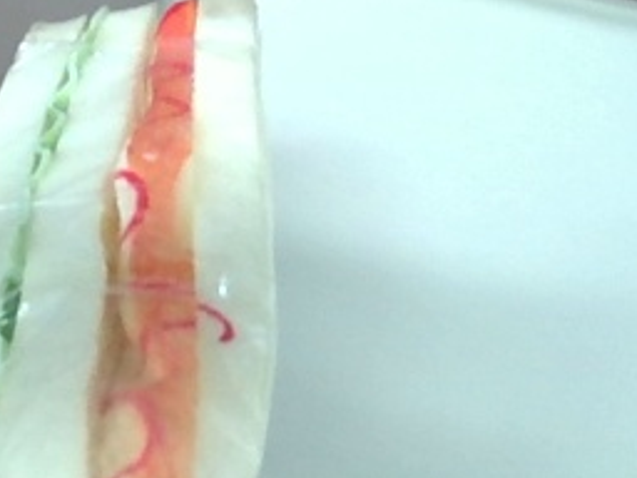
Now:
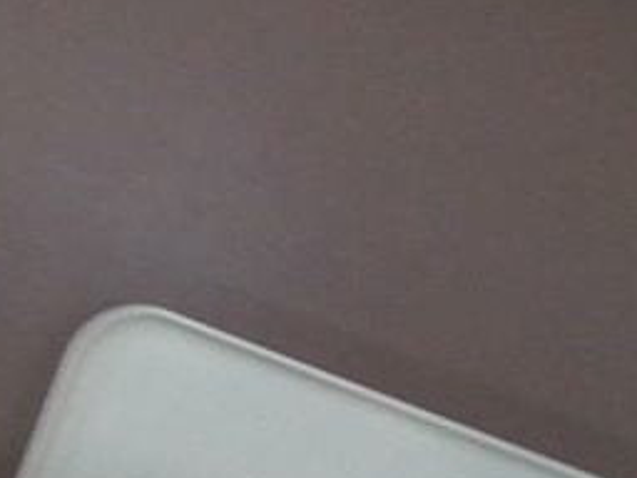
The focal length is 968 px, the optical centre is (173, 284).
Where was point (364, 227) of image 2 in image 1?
out of view
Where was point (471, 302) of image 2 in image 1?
out of view
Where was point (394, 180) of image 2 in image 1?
out of view
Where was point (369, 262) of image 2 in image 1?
out of view
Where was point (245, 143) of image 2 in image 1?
out of view
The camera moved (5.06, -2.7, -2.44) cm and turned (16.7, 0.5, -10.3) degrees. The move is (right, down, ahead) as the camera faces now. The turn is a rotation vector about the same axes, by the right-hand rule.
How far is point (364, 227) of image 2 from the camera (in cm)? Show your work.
Same point in image 1: out of view, so can't triangulate
Depth: about 41.5 cm
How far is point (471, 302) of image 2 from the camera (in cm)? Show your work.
Same point in image 1: out of view, so can't triangulate
Depth: about 41.2 cm
